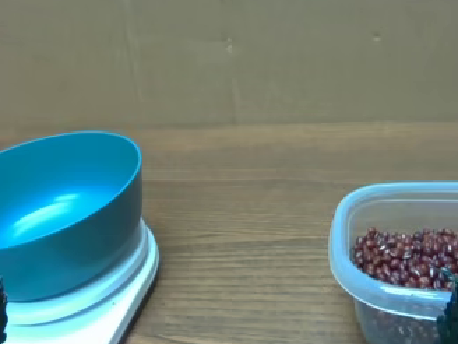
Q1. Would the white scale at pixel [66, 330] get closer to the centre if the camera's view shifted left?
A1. yes

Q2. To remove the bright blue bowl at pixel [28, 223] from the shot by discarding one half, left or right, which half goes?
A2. left

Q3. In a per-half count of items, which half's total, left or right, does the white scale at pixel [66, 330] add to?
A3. left

